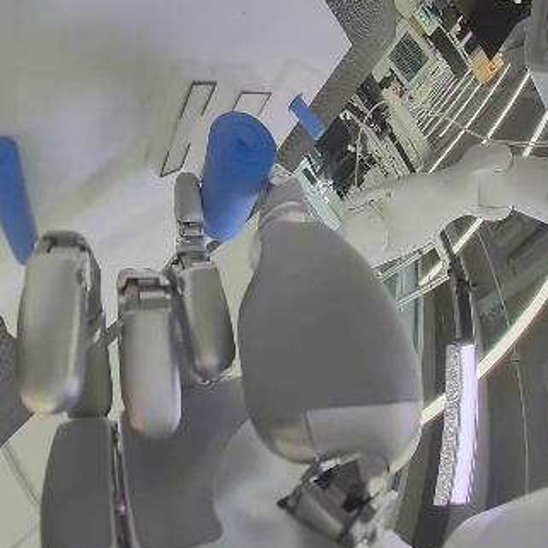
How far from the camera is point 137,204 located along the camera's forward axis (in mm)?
143

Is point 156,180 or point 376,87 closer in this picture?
point 156,180

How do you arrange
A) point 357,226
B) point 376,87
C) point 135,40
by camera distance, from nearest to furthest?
point 135,40
point 357,226
point 376,87

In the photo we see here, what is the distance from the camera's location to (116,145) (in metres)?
0.090

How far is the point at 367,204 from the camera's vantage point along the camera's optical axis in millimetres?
380

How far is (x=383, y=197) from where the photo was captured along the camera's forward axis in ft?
1.234

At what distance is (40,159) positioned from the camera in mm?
55

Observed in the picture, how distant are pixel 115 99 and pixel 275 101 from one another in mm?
165

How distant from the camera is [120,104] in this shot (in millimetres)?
74

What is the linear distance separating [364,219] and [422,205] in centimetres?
11.8

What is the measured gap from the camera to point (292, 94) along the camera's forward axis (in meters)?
0.216

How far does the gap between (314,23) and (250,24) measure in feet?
0.283

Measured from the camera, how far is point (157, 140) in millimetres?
109

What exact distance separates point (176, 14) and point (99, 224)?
0.114 metres

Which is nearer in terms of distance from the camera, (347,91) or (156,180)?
(156,180)

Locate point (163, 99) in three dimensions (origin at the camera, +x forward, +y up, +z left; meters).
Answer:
(0.093, 0.071, 0.055)

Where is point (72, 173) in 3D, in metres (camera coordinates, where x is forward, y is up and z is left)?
(0.075, 0.036, 0.094)

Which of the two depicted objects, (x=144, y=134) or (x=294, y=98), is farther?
(x=294, y=98)

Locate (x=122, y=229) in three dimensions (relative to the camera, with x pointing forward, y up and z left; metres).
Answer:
(0.147, 0.025, 0.115)

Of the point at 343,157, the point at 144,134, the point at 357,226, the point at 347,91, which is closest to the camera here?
the point at 144,134

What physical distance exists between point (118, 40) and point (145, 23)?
12mm

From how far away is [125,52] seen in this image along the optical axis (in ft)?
0.190

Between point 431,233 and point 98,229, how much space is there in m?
0.474
